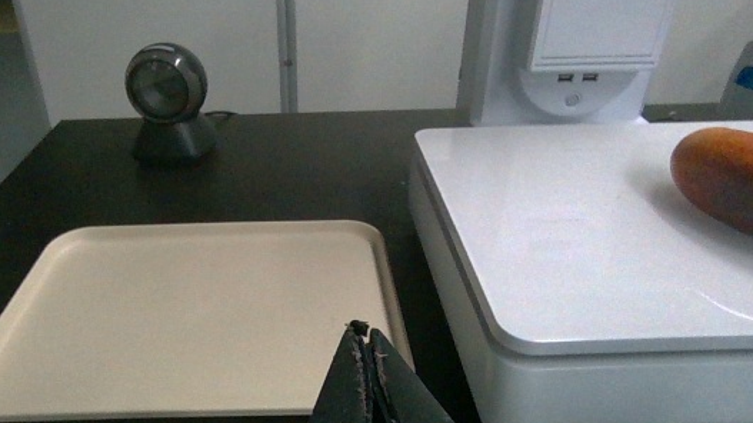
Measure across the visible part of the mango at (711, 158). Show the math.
Actual size ~ 6.1 cm
Edge pixels: (711, 127), (711, 216)
Size in pixels = 216 - 127 = 89 px
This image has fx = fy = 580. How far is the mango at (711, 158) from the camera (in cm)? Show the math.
Depth = focal length * actual size / size in pixels = 580 * 6.1 / 89 = 39.8 cm
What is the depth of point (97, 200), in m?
0.614
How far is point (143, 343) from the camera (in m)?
0.421
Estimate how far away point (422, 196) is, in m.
0.482
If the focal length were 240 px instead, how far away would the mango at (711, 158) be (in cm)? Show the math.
Depth = focal length * actual size / size in pixels = 240 * 6.1 / 89 = 16.4 cm
